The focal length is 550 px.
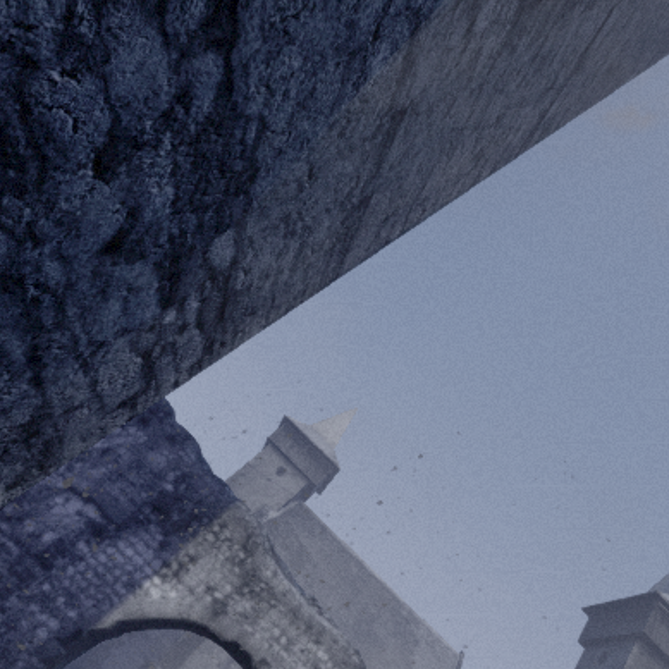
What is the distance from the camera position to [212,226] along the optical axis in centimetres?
211

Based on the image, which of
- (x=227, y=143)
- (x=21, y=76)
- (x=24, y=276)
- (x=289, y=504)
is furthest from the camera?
(x=289, y=504)

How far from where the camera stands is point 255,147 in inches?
77.6

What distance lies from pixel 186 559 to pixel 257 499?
22.5 meters

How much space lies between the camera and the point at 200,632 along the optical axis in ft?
23.6

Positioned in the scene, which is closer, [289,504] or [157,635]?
[157,635]

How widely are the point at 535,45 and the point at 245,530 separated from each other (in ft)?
22.3

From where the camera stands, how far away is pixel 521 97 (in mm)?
3707

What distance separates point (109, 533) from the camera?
743 centimetres

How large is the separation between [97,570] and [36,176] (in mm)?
6983

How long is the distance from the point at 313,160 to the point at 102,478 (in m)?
6.89

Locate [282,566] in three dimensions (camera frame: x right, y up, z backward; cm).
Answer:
(-72, -342, -794)

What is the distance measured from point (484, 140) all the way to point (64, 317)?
2941 millimetres

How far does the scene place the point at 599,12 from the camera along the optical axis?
12.0ft

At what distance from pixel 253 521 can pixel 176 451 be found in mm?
1546

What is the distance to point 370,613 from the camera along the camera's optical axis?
88.7ft

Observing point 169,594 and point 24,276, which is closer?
point 24,276

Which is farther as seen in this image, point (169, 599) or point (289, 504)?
point (289, 504)

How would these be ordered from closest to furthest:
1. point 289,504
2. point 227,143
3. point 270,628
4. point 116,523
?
point 227,143 → point 270,628 → point 116,523 → point 289,504

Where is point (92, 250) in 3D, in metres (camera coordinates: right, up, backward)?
(-0.70, 0.24, -1.75)

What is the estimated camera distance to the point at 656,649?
1758 centimetres

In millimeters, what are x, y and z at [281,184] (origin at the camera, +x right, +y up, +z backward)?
(-191, 576, -2260)

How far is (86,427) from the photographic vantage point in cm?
249
